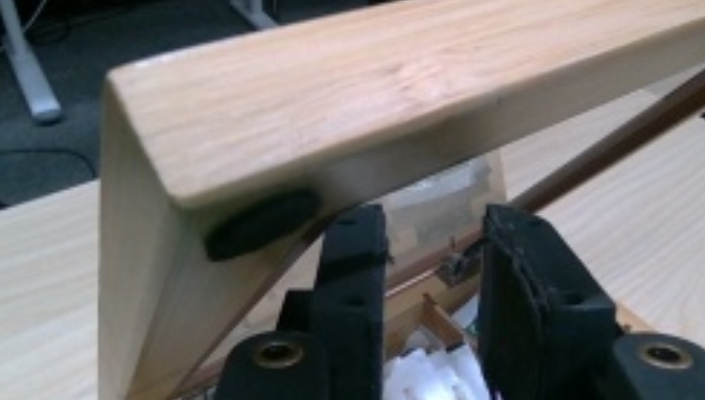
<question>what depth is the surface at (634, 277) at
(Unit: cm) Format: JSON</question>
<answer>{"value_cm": 42.9}</answer>
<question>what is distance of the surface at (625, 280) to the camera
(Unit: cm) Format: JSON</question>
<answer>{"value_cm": 42.5}</answer>
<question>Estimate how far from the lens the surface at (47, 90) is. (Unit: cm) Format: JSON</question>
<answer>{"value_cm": 176.3}</answer>
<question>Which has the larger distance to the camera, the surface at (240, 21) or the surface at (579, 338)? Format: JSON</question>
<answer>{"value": "surface at (240, 21)"}</answer>
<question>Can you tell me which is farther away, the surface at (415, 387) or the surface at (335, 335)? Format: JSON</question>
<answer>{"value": "surface at (415, 387)"}</answer>
